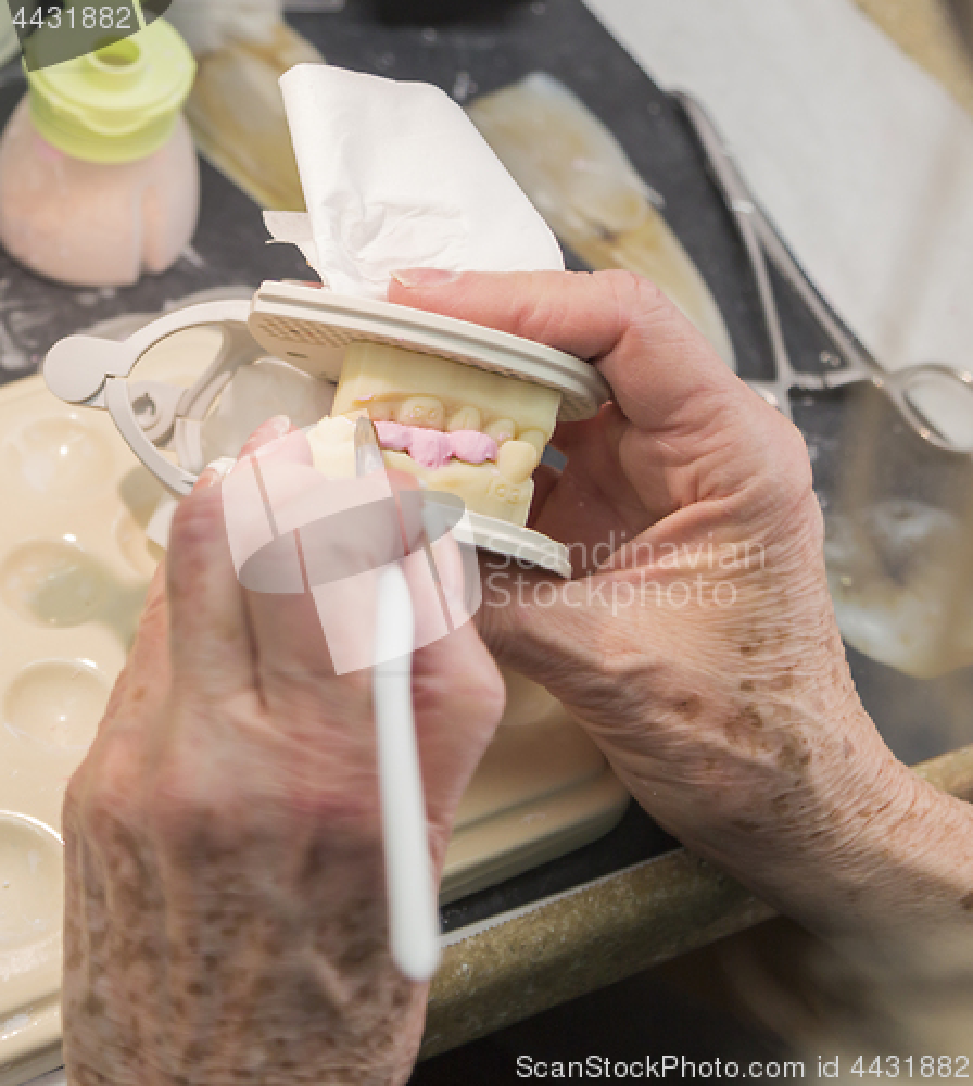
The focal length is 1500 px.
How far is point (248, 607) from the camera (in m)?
0.351
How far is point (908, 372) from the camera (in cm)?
65.8
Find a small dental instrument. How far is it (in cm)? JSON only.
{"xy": [398, 761], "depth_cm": 33.9}
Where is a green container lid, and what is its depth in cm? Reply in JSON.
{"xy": [116, 96], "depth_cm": 50.1}
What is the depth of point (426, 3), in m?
0.665
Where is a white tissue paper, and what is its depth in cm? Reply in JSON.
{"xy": [398, 185], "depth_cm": 44.0}
